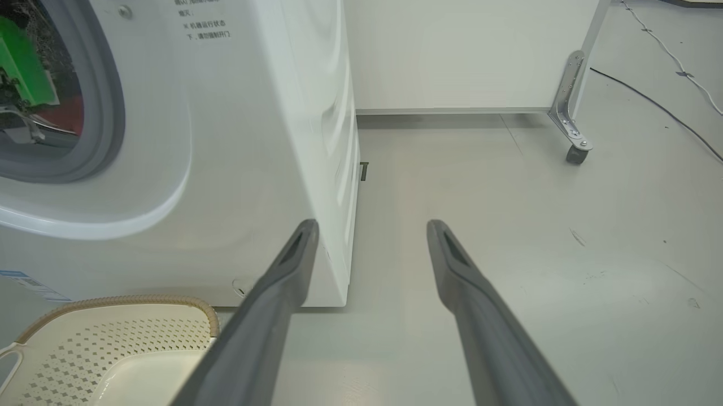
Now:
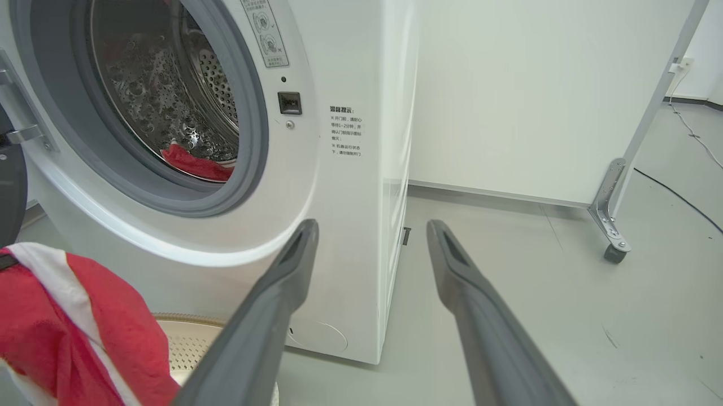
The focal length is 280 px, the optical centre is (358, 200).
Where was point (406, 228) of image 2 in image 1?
[363, 162]
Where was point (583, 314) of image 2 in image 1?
[550, 219]
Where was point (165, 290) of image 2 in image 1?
[81, 276]
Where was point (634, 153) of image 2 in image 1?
[591, 46]
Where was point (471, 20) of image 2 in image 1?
out of view
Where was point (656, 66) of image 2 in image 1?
out of view
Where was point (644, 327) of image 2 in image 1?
[609, 222]
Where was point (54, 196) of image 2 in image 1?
out of view
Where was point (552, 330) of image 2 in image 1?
[520, 239]
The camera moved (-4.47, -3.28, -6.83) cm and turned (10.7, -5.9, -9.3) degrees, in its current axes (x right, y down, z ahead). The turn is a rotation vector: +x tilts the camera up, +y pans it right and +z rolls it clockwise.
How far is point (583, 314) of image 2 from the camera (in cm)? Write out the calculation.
In image 1: (550, 219)
Lens distortion: too large to triangulate
Depth by eye ≈ 57.3 cm
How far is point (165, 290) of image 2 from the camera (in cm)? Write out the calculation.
In image 1: (81, 276)
Lens distortion: too large to triangulate
Depth by eye ≈ 47.4 cm
